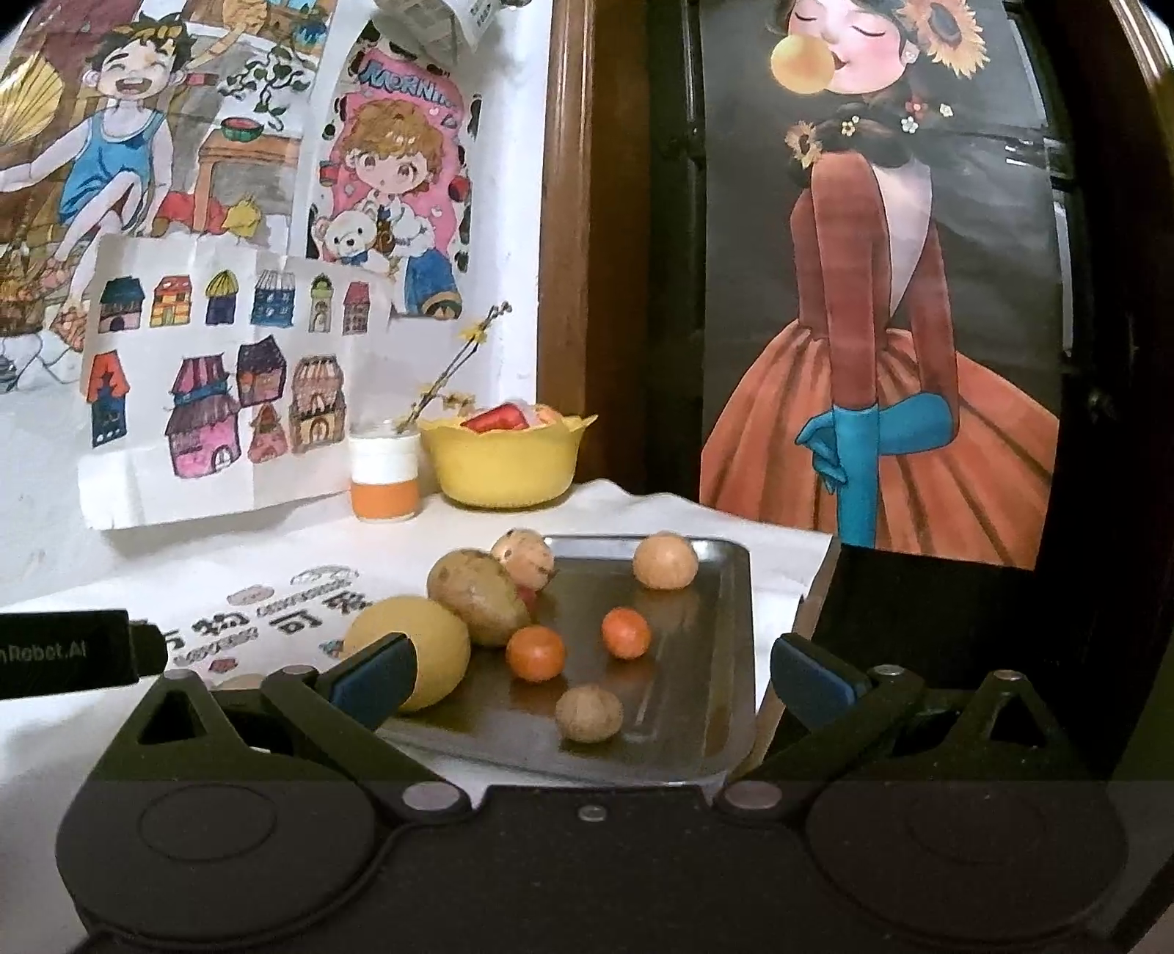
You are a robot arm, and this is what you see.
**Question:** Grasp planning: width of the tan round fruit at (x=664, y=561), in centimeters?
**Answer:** Somewhere near 4.8 cm.

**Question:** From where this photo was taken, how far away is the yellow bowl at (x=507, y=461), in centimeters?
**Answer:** Depth: 58.8 cm.

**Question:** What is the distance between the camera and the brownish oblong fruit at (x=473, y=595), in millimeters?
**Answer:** 305 mm.

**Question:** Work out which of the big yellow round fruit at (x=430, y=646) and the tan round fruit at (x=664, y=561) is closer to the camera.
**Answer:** It's the big yellow round fruit.

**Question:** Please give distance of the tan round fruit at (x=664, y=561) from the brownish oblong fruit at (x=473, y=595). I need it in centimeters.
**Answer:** Around 14.7 cm, point to point.

